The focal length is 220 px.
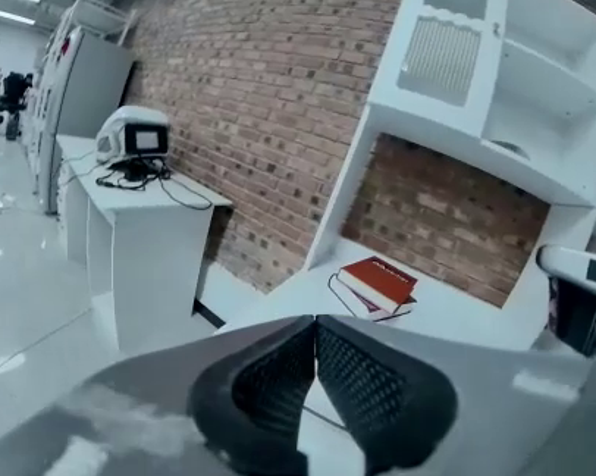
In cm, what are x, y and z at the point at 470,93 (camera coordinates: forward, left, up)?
(36.6, -40.9, 32.7)

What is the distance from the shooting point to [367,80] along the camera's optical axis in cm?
71.5

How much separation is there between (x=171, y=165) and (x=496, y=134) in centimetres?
163.1

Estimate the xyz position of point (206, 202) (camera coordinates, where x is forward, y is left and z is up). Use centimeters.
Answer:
(91.8, 40.0, 14.9)

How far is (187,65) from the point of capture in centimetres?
106.7

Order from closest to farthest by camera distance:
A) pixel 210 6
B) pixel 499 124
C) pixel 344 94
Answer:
pixel 499 124
pixel 344 94
pixel 210 6

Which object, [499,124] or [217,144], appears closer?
[499,124]

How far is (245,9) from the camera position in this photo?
0.840m

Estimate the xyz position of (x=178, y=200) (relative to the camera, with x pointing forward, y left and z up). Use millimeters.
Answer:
(816, 477, 138)

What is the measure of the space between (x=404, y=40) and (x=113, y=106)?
2.105m

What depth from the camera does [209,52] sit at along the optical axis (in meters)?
0.985

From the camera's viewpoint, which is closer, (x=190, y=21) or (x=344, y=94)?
(x=344, y=94)

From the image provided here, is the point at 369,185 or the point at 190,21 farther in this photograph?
the point at 190,21

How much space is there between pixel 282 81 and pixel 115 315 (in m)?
1.218

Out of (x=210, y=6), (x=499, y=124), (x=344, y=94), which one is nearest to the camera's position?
(x=499, y=124)

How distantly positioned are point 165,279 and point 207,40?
4.500ft

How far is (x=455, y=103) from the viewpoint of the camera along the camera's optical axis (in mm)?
391

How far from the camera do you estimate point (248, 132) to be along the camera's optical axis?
38.29 inches

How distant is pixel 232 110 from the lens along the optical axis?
3.240 feet

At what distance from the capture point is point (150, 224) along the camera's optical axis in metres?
0.717

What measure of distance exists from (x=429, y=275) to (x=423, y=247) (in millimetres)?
114

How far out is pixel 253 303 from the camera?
1128mm

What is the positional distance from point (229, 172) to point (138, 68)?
4.795 ft
